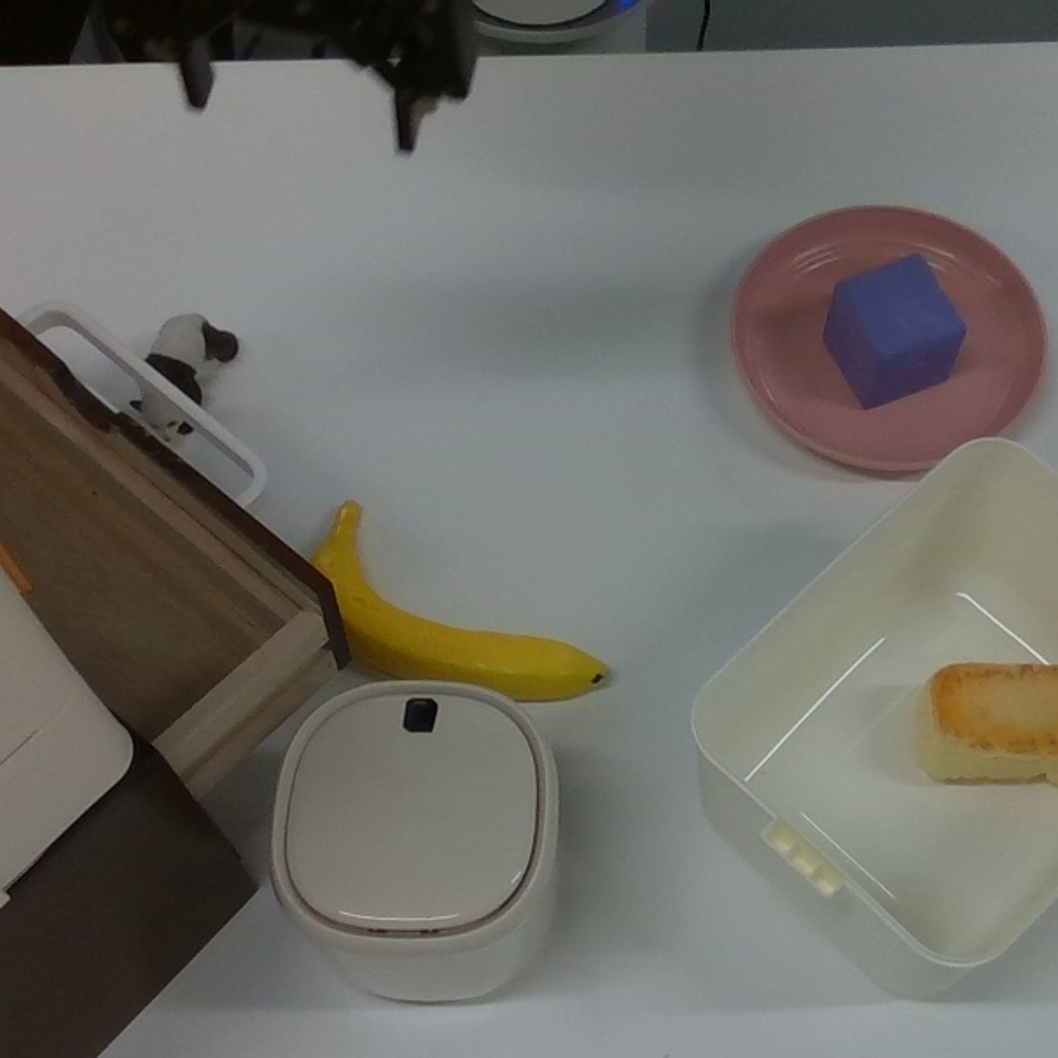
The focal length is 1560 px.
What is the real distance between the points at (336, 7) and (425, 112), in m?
0.07
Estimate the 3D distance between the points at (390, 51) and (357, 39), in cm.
1.9
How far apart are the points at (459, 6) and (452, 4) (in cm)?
1.4
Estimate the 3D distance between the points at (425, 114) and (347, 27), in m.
0.06
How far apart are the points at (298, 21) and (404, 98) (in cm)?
5.2
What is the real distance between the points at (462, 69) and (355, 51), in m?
0.04
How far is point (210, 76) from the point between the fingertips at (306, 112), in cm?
4.3
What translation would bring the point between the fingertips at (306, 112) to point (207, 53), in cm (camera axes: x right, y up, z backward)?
-3.9, 2.0, 1.7
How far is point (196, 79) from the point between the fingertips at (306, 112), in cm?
4.8
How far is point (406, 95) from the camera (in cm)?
64.8
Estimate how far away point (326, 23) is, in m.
0.61
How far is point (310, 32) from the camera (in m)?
0.62
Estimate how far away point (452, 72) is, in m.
0.63
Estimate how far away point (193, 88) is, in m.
0.67
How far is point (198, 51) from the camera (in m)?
0.66
